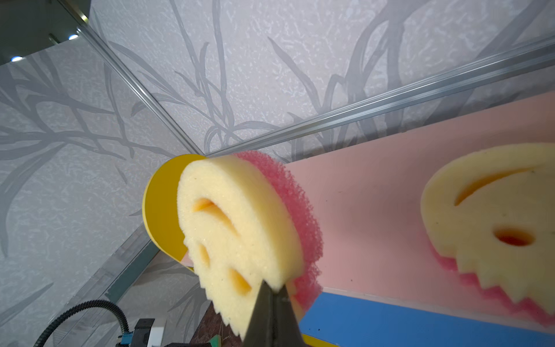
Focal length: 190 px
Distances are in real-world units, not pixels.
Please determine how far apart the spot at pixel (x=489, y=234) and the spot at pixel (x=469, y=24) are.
0.342 m

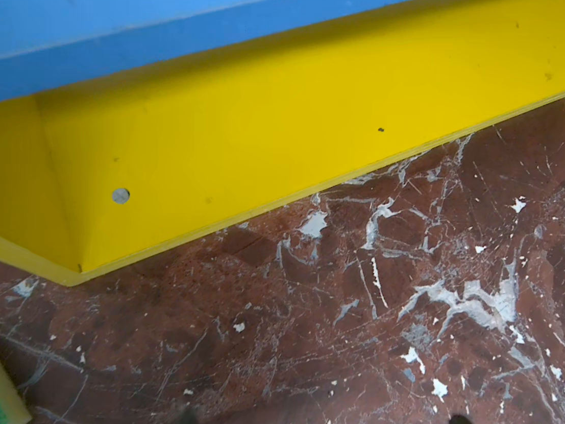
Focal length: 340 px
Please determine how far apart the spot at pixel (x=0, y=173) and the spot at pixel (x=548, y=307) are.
0.320 m

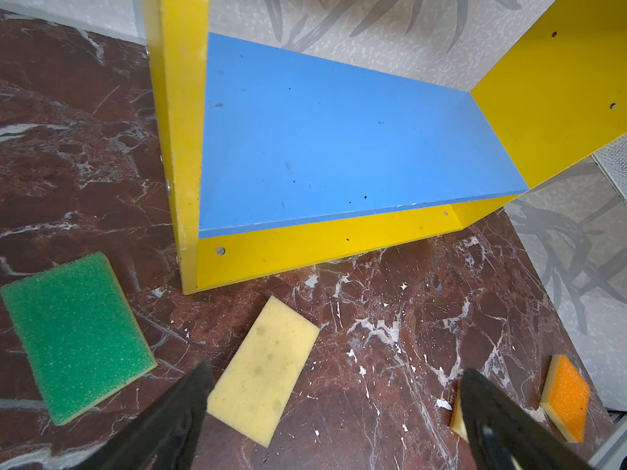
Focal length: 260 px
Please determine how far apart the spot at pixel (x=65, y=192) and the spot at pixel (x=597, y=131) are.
0.650 m

